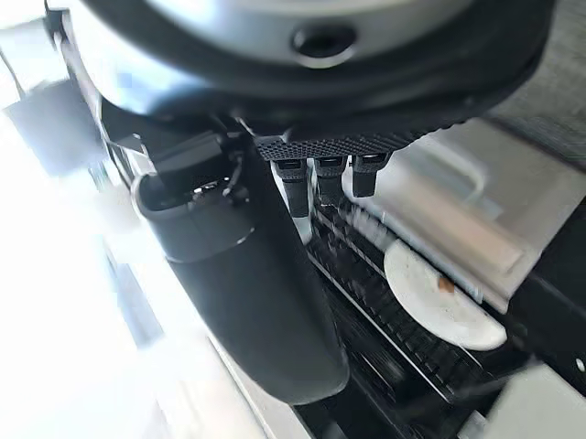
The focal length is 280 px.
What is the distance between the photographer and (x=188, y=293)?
63 millimetres

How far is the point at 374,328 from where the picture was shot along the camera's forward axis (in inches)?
19.20

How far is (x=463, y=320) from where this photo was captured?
402mm

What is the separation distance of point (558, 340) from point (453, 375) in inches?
12.80

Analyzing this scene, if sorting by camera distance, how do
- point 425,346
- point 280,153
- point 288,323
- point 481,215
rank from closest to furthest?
1. point 288,323
2. point 280,153
3. point 481,215
4. point 425,346

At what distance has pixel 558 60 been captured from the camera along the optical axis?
484mm

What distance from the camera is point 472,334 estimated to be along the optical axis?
0.400 meters

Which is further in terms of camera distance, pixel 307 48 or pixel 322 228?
pixel 322 228

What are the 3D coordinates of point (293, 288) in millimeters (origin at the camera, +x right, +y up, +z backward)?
(0, -14, -66)

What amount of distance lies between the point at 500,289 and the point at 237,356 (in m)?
0.199

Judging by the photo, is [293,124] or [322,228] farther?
[322,228]

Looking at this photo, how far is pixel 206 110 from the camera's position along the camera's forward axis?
4.9 cm

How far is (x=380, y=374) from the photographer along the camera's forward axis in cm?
44.4

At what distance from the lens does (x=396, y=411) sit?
1.358 feet

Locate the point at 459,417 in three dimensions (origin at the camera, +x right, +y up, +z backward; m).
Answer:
(0.249, -0.282, -0.415)

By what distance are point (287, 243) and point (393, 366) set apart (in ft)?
1.560

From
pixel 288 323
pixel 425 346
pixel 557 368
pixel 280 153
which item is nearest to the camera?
pixel 288 323

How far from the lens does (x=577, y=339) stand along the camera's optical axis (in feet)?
0.600

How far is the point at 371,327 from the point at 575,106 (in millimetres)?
547

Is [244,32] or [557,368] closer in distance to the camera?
[244,32]

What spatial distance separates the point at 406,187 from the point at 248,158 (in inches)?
7.97

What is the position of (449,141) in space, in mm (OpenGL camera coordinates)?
(148, 84, -264)

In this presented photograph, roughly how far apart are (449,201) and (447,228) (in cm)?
2.7
